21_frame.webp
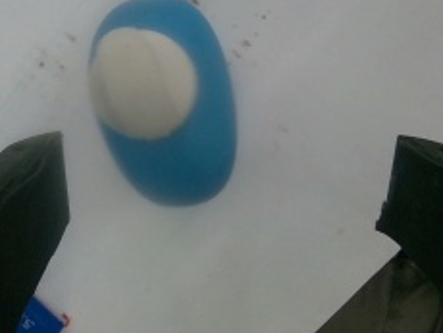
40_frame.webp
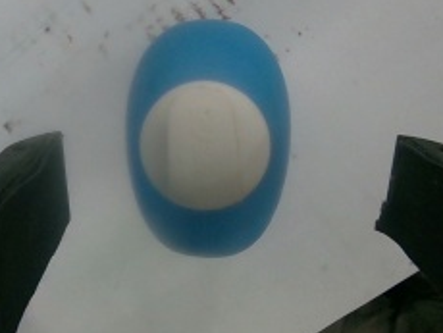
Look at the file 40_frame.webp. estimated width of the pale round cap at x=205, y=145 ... 33 mm
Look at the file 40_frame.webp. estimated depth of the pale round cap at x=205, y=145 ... 97 mm
